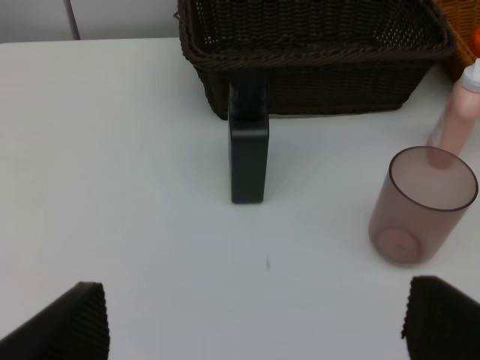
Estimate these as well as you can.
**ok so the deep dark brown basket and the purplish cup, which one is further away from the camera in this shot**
the deep dark brown basket

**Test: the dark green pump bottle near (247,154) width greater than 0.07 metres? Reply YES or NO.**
NO

